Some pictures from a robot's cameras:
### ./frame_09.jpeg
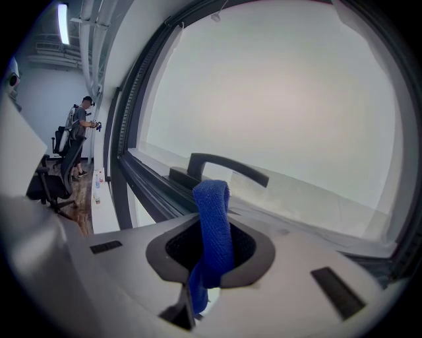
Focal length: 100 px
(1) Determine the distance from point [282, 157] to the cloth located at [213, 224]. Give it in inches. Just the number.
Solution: 4.8
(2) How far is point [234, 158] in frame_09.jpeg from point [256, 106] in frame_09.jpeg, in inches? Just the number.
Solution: 3.6
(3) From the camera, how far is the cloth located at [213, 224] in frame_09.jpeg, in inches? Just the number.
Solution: 2.8
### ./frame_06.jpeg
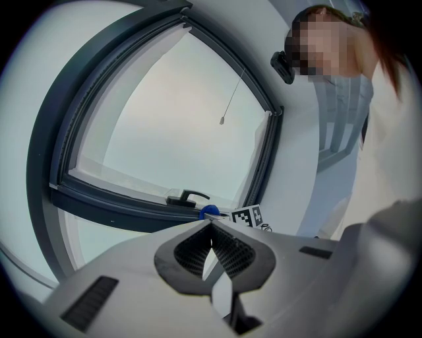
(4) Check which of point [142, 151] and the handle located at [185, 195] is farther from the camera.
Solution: handle located at [185, 195]
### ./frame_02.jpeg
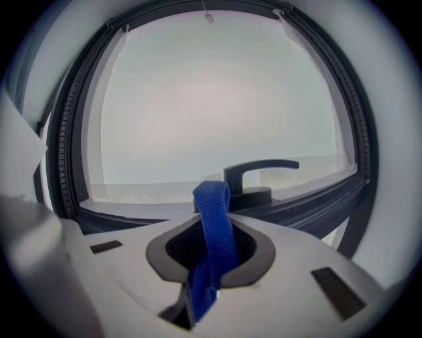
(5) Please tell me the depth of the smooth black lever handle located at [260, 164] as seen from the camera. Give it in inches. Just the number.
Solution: 5.3
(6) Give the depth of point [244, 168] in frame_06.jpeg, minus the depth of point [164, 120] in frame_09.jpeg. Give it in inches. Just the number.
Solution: 11.7
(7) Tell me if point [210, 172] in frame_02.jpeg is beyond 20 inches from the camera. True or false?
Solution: false
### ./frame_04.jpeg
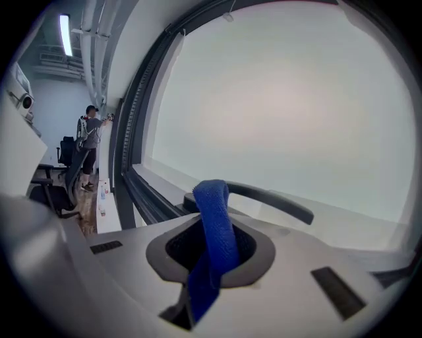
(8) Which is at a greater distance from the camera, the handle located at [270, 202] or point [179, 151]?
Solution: point [179, 151]
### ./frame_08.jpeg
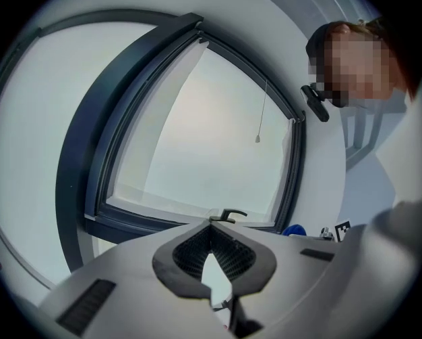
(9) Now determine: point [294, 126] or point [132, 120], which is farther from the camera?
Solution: point [294, 126]
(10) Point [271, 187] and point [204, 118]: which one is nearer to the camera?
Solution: point [204, 118]
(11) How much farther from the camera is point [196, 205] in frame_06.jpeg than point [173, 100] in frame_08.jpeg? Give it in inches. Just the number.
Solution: 5.0
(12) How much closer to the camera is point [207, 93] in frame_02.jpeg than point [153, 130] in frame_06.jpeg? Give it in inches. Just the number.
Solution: 4.9
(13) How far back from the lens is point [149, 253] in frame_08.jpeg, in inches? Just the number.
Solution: 2.0
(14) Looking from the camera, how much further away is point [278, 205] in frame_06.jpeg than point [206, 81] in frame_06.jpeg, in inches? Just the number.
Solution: 4.9
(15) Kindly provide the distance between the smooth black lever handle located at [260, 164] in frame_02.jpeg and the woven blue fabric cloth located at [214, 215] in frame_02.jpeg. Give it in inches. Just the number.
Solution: 4.0
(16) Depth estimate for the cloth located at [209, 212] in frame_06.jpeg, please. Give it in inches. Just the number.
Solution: 13.9
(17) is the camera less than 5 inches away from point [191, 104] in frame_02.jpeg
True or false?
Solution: false
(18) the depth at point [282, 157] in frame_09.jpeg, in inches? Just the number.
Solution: 4.7
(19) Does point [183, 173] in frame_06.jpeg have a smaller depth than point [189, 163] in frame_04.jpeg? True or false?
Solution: false
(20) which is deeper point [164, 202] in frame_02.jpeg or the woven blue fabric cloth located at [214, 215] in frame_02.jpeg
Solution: point [164, 202] in frame_02.jpeg
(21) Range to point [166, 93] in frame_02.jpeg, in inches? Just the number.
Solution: 6.3
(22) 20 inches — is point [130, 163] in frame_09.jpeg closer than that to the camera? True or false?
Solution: true
